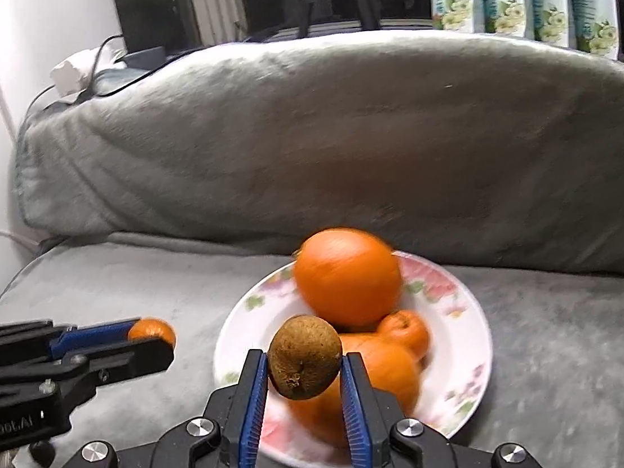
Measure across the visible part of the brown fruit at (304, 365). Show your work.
True size ≈ 3.1 cm
Endpoints: (302, 315), (307, 399)
Size in the image = sqrt((307 - 302)^2 + (399 - 315)^2) = 84 px
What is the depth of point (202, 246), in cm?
37.6
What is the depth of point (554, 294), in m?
0.24
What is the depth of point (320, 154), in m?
0.26
